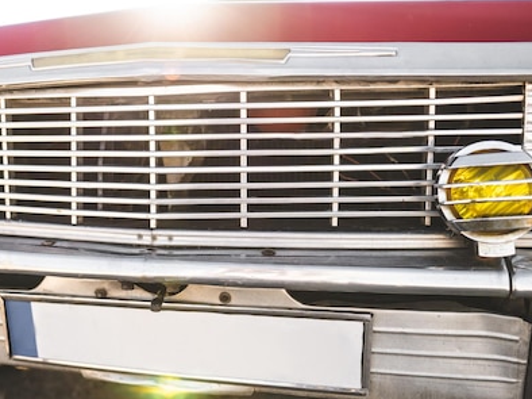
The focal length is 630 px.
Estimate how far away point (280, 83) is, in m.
0.888
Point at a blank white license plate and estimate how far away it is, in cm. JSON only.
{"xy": [193, 341], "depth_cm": 91.4}
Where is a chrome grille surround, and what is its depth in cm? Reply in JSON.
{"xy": [203, 156], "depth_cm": 92.9}
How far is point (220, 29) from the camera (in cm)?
91.9
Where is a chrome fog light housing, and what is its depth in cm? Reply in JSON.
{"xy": [492, 195], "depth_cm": 81.7}
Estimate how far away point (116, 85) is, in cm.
93.9
